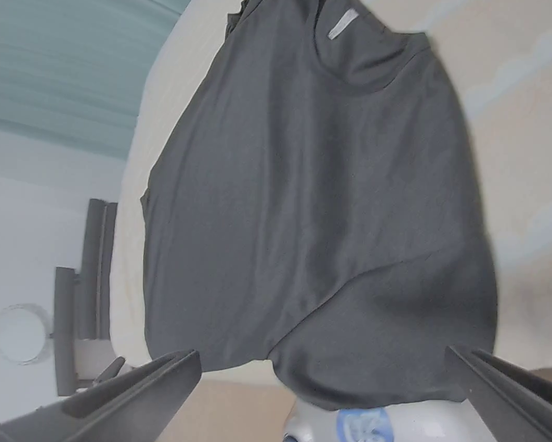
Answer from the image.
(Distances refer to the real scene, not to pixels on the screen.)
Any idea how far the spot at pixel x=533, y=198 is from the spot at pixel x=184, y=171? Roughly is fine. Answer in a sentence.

The distance of the spot at pixel x=533, y=198 from the spot at pixel x=184, y=171 is about 44 centimeters.

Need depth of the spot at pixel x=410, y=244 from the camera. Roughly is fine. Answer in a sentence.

From the look of it, the spot at pixel x=410, y=244 is 13 centimeters from the camera.

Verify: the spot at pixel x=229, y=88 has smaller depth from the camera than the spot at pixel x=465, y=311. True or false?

false

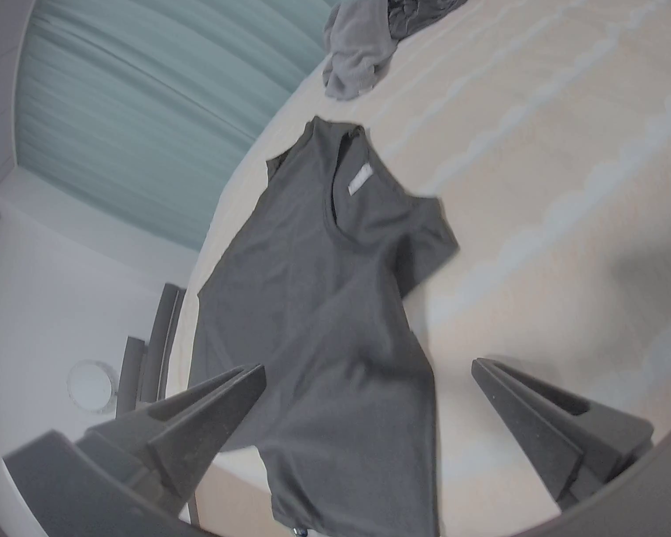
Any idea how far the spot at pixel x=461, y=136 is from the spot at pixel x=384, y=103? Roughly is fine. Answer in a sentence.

The distance of the spot at pixel x=461, y=136 from the spot at pixel x=384, y=103 is about 15 centimeters.

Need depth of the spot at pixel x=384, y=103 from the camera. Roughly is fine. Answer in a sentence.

From the look of it, the spot at pixel x=384, y=103 is 23 centimeters from the camera.

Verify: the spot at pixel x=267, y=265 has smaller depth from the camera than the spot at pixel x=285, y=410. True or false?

false

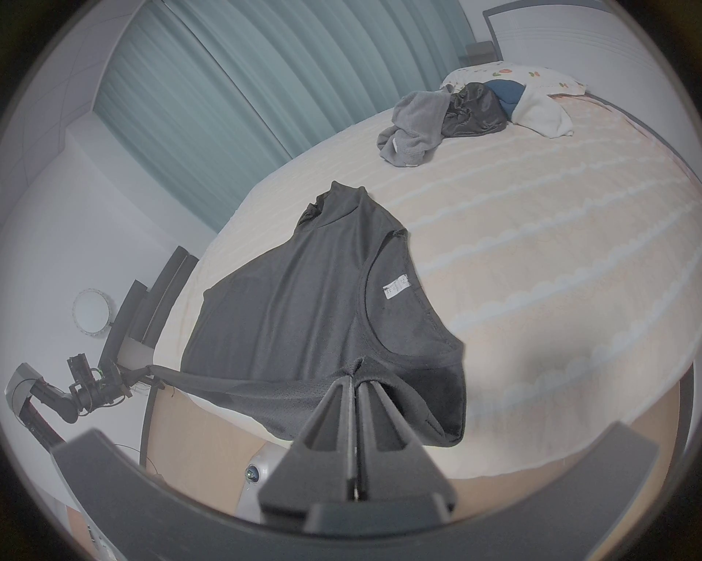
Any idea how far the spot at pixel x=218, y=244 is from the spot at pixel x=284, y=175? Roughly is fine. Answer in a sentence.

The distance of the spot at pixel x=218, y=244 from the spot at pixel x=284, y=175 is about 52 centimeters.

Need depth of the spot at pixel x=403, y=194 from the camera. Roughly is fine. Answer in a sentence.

From the look of it, the spot at pixel x=403, y=194 is 31 centimeters from the camera.

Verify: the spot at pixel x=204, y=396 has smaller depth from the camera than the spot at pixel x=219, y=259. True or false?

true

